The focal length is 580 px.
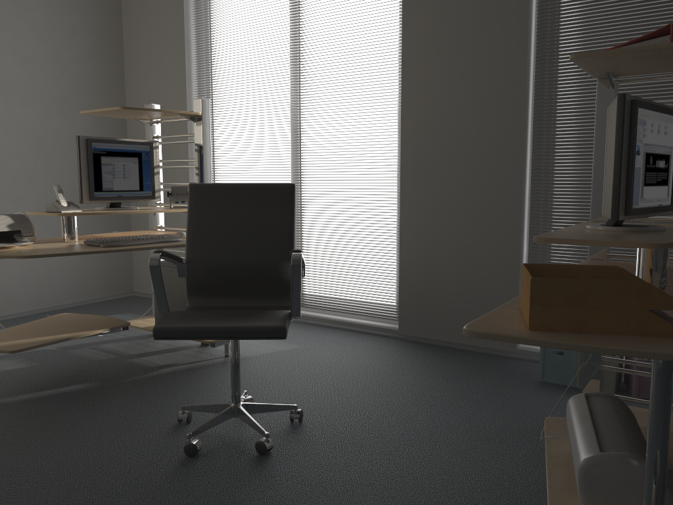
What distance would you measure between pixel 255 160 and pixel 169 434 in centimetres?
274

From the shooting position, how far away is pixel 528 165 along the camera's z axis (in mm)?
3456

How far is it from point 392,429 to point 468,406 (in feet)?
1.53

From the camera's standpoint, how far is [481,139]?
3.50 metres

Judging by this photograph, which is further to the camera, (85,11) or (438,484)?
(85,11)

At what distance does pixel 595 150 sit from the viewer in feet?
7.78

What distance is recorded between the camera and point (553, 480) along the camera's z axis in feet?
4.97

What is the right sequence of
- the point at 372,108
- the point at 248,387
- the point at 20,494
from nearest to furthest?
the point at 20,494 → the point at 248,387 → the point at 372,108

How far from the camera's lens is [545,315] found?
1251mm

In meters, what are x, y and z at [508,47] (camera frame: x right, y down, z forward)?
(0.99, -1.18, 3.36)

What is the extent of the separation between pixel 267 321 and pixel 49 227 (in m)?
3.39

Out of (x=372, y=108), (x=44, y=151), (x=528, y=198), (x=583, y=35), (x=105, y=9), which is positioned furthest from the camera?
(x=105, y=9)

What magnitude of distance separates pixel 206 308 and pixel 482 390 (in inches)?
56.8

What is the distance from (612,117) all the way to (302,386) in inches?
76.8

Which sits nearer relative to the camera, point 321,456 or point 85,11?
point 321,456

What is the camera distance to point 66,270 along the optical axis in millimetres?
4918

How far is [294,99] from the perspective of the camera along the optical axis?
444 cm

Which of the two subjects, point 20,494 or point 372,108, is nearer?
point 20,494

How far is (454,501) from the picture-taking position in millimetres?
1932

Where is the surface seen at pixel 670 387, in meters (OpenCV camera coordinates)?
(0.68, 0.27, 1.18)

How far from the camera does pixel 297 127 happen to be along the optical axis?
4449 mm

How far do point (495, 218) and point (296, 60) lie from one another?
198 centimetres

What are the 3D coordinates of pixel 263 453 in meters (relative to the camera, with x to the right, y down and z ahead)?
(-0.28, 0.78, 2.25)
